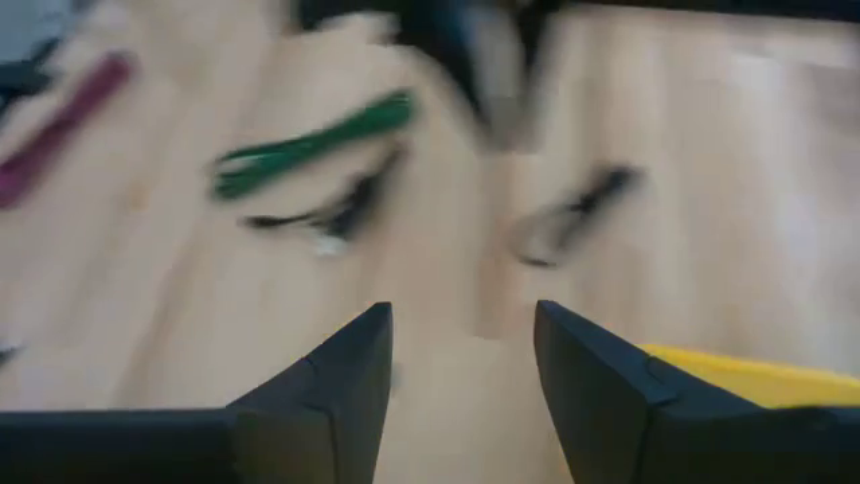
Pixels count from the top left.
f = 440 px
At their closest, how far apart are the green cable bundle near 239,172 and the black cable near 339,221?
21 mm

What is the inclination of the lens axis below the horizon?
63°

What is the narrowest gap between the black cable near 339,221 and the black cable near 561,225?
92 mm

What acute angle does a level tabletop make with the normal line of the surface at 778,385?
26°

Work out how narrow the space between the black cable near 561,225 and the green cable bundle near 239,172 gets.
118 mm

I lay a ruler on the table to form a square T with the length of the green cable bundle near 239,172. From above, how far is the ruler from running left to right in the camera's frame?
70°

